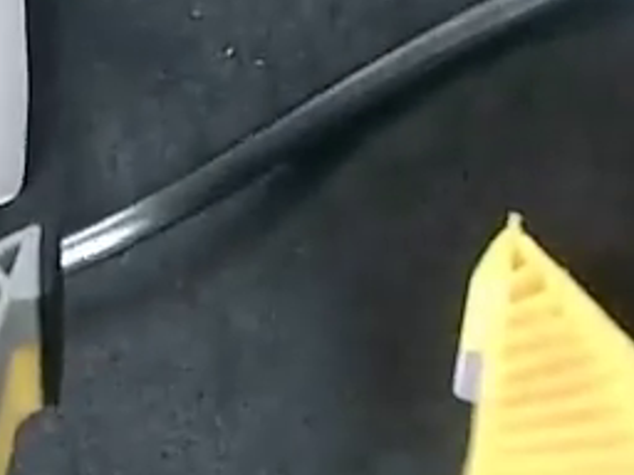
please estimate depth for the spot at pixel (593,77)
[A] 10.7 inches
[B] 5.3 inches

[B]

Let me know the depth of the spot at pixel (281,16).
[A] 2.7 inches
[B] 5.7 inches

[B]

depth from camera for the spot at pixel (362,458)
[A] 5.7 inches
[B] 9.9 inches

[A]

